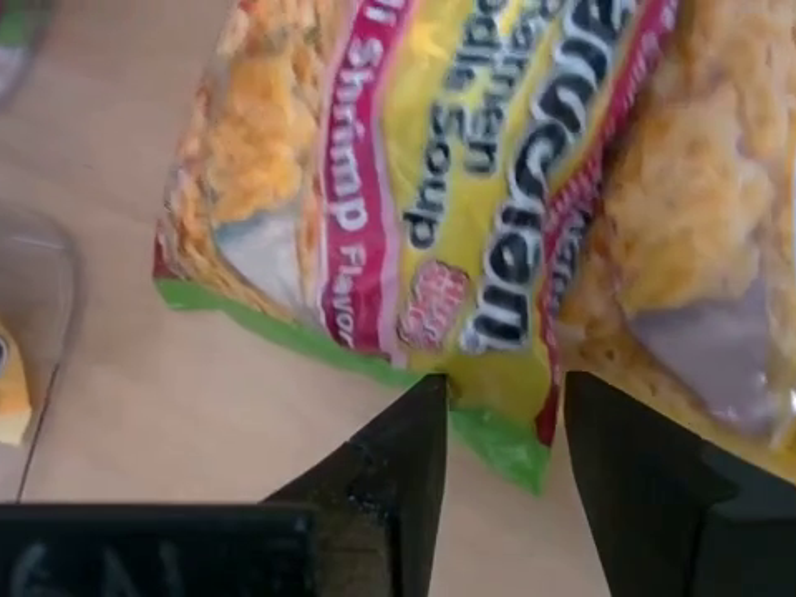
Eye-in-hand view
If someone named the wrong side of the overlapping yellow chicken packet near (x=781, y=216) for the green-edged shrimp packet near (x=367, y=198) from the camera's view, which side would the error say: left or right?
Answer: right
Does nudging the green-edged shrimp packet near (x=367, y=198) toward the left edge of the picture mean closing in on the overlapping yellow chicken packet near (x=781, y=216) sideways?
Answer: no
